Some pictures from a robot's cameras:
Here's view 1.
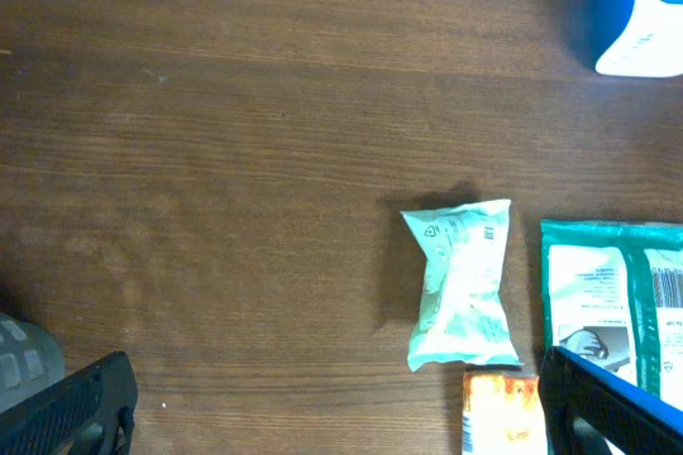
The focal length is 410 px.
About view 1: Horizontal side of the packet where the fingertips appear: left
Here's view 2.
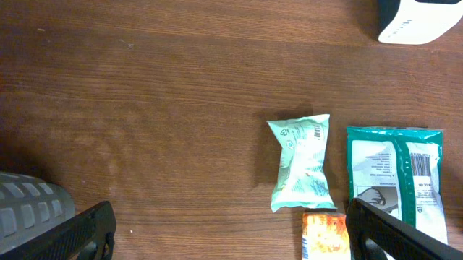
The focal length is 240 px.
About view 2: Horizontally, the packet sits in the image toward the right.
